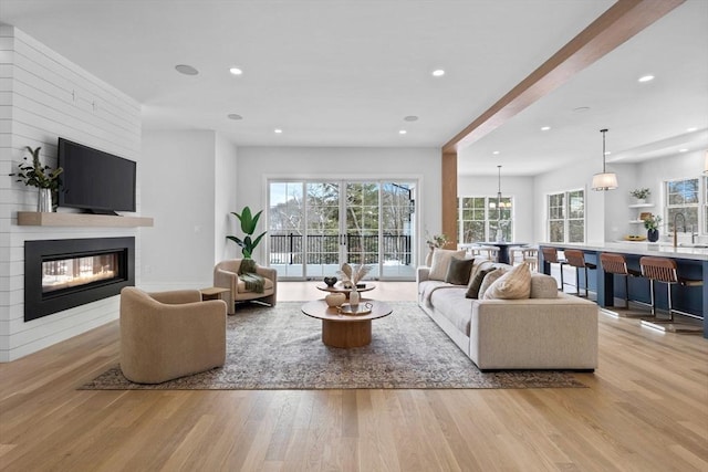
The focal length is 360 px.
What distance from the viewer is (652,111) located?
5277 mm

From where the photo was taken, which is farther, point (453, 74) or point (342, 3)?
point (453, 74)

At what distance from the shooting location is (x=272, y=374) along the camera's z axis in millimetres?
2883

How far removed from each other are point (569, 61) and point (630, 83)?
1.56 meters

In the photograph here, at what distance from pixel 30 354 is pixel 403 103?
5022 millimetres

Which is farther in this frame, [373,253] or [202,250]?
[373,253]

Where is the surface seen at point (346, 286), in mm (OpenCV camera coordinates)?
(-82, 583, 4113)

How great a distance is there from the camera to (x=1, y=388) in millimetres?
2662

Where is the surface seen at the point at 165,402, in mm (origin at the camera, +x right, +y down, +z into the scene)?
(-1272, 1127, 2422)

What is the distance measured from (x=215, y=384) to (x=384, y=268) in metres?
5.47

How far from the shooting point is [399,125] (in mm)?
6047

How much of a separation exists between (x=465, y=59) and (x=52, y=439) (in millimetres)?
4454

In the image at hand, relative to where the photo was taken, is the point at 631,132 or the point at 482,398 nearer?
the point at 482,398

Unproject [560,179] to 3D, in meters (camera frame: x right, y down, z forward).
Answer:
(5.82, -1.59, 10.13)

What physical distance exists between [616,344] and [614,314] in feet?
4.67

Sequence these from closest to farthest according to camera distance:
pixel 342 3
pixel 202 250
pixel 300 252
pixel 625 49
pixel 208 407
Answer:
pixel 208 407 → pixel 342 3 → pixel 625 49 → pixel 202 250 → pixel 300 252

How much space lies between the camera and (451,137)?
6.84 metres

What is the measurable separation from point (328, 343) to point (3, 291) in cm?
293

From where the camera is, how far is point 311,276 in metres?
7.84

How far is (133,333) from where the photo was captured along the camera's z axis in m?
2.66

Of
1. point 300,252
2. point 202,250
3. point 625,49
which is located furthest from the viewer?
point 300,252

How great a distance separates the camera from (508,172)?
10891 mm

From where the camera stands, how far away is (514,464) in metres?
1.81
